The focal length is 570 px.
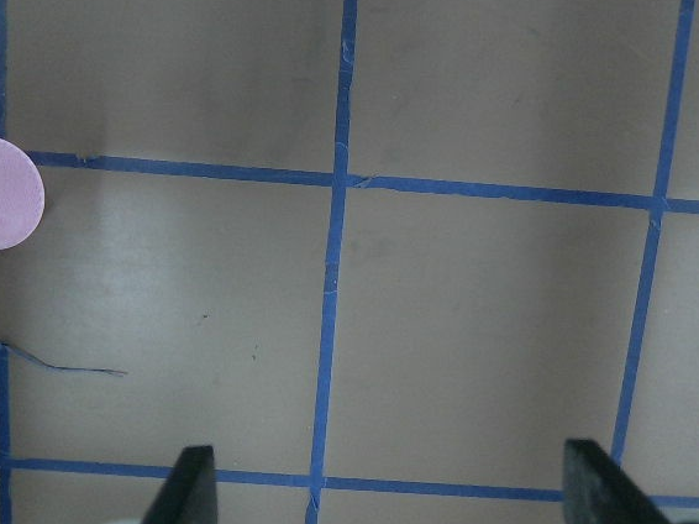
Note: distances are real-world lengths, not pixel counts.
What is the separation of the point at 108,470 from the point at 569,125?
44.3 cm

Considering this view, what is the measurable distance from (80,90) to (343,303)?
245 mm

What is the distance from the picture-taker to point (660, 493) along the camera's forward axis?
47.1cm

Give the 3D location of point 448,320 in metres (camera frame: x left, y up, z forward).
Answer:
(-0.076, -0.045, 0.440)

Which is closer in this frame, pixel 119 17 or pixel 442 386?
pixel 119 17

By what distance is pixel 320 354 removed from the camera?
1.452ft

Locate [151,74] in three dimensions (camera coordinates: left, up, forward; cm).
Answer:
(14.1, 13.3, 40.2)

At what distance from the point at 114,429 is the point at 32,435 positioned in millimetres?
65

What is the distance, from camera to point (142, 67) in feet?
1.315

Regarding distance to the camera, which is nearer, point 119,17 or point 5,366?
point 119,17

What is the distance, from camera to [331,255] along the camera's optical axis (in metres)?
0.428

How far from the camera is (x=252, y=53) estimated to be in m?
0.400

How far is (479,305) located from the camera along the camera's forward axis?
438mm

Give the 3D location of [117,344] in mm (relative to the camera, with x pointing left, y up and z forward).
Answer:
(177, -63, 438)

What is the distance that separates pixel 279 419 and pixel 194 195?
185 mm

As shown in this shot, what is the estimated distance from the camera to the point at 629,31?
40.1 centimetres

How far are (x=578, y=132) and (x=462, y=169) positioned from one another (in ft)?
0.290

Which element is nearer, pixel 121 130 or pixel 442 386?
pixel 121 130

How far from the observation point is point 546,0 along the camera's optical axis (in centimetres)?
39.7

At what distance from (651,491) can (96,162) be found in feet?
1.659

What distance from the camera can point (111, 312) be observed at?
0.433 m
